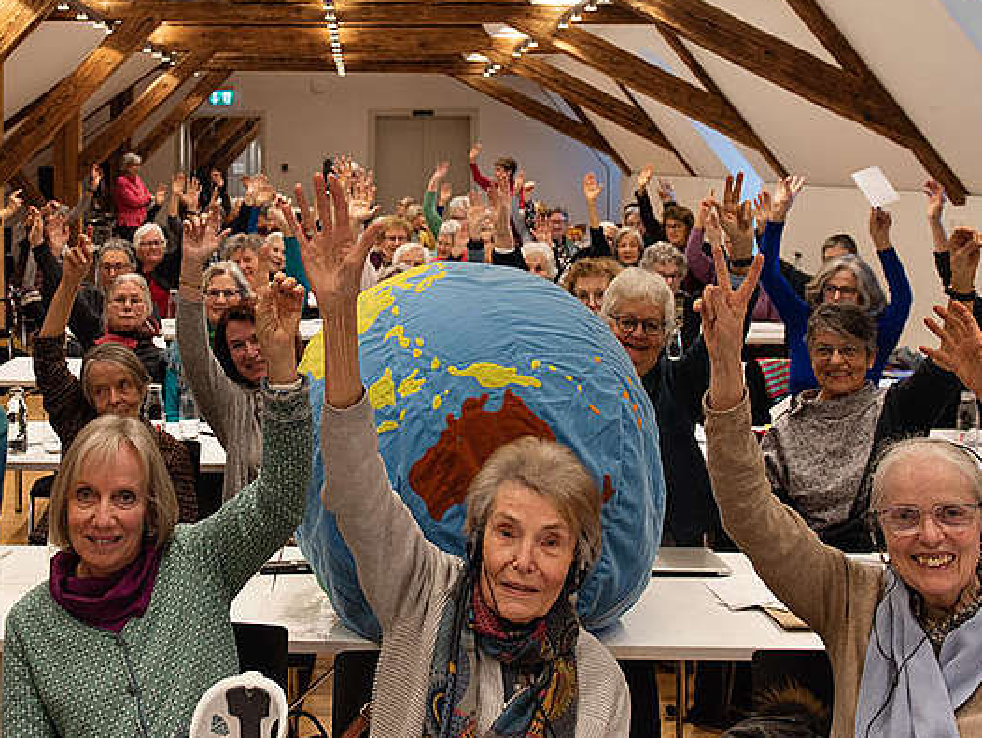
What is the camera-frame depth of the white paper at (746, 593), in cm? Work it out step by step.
Edges: (707, 582), (785, 607)
True size parallel to the image plane ~ 20.9 cm
Apparent size = sqrt((785 - 707)**2 + (607 - 582)**2) = 82 px
Focal length ~ 1560 px
Depth = focal length * true size / apparent size = 1560 * 20.9 / 82 = 397.6 cm
